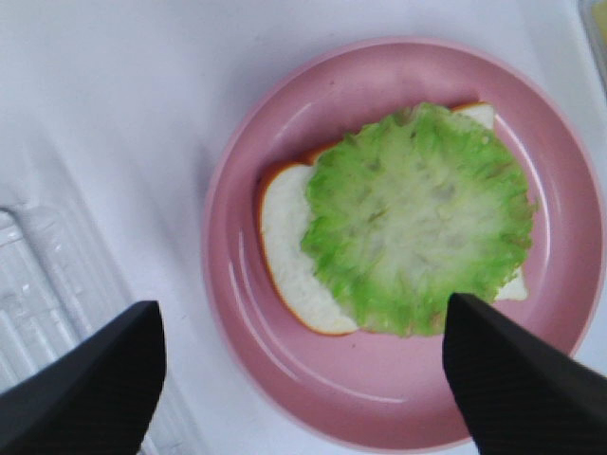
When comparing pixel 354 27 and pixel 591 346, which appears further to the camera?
pixel 591 346

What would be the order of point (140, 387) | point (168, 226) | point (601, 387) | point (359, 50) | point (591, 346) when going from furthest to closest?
1. point (591, 346)
2. point (168, 226)
3. point (359, 50)
4. point (140, 387)
5. point (601, 387)

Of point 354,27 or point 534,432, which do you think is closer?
point 534,432

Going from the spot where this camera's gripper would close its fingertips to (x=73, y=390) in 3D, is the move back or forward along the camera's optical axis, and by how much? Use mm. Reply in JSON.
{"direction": "back", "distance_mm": 43}

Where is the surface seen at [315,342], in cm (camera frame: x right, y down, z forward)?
(0.7, 7.4, 25.5)

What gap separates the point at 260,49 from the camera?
24.5 centimetres

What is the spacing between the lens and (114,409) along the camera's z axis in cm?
9.1

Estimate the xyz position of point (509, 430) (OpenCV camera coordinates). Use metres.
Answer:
(0.039, 0.042, 0.090)

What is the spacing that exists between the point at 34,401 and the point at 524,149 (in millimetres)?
253

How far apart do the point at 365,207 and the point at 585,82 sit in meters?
0.160

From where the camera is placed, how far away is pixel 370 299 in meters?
0.237

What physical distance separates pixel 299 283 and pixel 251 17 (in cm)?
13.9

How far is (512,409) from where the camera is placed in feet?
0.290

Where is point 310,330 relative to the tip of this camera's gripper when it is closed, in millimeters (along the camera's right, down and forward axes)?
(5, 33, 124)

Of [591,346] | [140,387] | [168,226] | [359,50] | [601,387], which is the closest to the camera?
[601,387]

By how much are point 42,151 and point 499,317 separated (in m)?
0.219

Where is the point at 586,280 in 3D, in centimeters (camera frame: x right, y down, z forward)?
(15.3, 3.9, 25.4)

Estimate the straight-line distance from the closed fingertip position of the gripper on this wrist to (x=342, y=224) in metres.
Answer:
0.113

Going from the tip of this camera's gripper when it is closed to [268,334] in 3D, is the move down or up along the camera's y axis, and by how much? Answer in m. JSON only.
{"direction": "down", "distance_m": 0.035}

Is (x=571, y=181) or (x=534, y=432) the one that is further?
(x=571, y=181)

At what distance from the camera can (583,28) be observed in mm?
274

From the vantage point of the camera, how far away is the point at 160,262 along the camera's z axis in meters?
0.244

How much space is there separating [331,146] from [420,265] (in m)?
0.076

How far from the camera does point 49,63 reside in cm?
22.9

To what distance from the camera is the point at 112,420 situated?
9.0cm

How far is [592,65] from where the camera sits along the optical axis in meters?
0.276

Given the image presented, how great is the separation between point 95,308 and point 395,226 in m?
0.158
